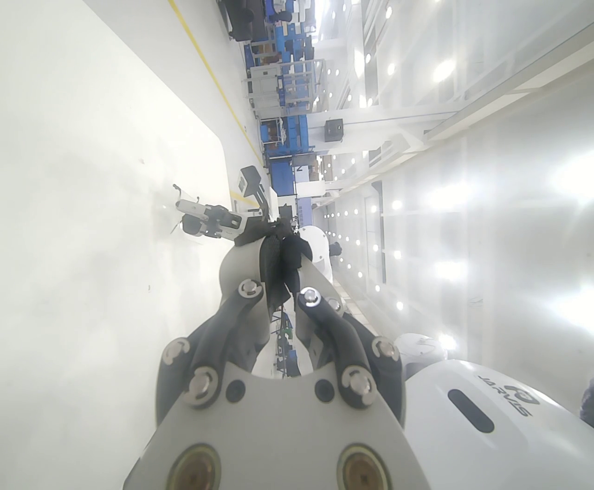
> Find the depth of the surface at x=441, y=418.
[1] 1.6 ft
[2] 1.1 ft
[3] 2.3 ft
2
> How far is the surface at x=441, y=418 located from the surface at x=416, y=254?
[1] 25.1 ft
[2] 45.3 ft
1
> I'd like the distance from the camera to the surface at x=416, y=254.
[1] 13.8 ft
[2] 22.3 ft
2
